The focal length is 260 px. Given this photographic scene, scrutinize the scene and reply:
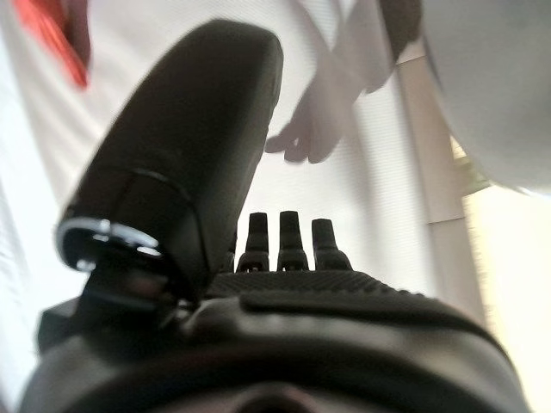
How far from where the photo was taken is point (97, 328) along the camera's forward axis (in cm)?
5.2

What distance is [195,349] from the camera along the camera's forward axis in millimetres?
49

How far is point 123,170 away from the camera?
0.05 meters

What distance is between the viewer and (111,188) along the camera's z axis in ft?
0.17

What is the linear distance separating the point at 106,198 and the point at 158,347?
30mm

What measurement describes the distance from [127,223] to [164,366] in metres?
0.03

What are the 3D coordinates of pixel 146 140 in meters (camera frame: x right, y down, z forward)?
(-0.023, -0.014, 0.055)

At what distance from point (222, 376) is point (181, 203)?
0.03 m

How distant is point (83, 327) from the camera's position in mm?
52

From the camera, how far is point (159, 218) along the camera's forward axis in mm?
51

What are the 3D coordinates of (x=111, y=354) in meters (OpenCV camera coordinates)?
(-0.027, 0.028, 0.049)

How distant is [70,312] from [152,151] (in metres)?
0.04

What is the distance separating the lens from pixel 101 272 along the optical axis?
0.172ft

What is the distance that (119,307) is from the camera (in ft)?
0.17
